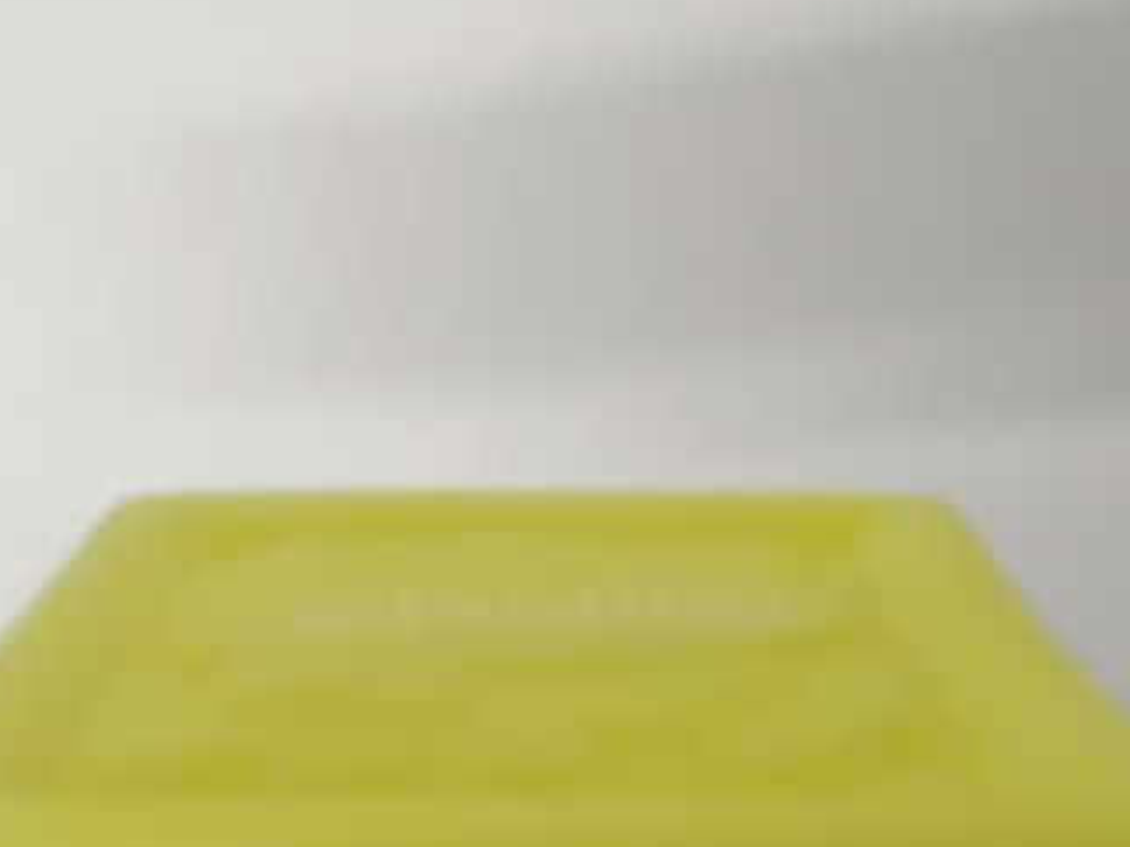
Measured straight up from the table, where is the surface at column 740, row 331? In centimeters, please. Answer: Around 0.0 centimeters
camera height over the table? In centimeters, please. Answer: Around 29.9 centimeters
